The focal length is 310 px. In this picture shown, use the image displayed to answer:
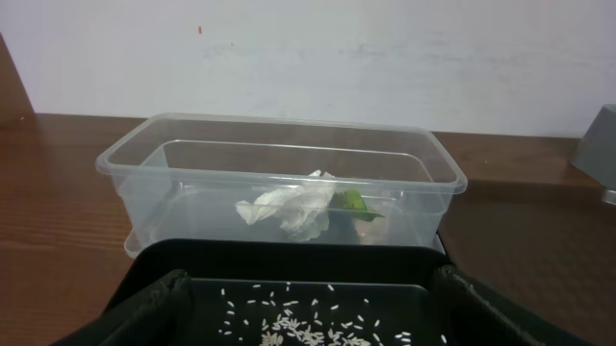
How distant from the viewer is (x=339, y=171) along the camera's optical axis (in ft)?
1.282

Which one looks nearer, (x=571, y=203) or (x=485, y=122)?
(x=571, y=203)

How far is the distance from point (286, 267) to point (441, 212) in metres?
0.147

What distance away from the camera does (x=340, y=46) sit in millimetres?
530

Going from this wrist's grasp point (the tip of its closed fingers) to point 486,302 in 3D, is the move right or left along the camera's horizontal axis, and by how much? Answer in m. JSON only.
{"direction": "right", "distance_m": 0.040}

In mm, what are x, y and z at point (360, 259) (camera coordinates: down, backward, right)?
(80, -288, 46)

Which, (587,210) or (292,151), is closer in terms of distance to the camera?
(292,151)

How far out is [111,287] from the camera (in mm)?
283

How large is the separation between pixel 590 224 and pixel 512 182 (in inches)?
4.08

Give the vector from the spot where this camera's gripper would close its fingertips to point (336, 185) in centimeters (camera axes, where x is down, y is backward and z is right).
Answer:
(-2.4, -16.2, 2.2)

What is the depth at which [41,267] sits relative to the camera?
298 mm

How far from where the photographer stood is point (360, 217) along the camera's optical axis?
10.79 inches

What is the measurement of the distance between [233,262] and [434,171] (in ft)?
0.706

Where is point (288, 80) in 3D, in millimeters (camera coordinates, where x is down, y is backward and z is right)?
(-168, -560, -40)

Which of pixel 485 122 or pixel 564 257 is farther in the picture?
pixel 485 122

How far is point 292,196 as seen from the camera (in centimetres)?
27.0

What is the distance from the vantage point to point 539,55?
535mm

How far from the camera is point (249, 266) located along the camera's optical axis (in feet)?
0.944

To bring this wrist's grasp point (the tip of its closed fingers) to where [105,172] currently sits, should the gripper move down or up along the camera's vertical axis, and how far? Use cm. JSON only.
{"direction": "up", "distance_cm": 3.5}

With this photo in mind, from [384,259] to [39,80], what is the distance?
677 mm

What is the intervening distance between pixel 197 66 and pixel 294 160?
0.976 feet

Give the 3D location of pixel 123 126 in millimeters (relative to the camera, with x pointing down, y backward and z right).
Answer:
(-88, -574, -345)

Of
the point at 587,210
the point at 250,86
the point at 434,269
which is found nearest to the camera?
the point at 434,269

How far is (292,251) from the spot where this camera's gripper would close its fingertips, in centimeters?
19.2

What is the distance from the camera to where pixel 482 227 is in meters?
0.371

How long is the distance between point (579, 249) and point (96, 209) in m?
0.562

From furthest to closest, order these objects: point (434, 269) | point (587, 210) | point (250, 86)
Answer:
point (250, 86)
point (587, 210)
point (434, 269)
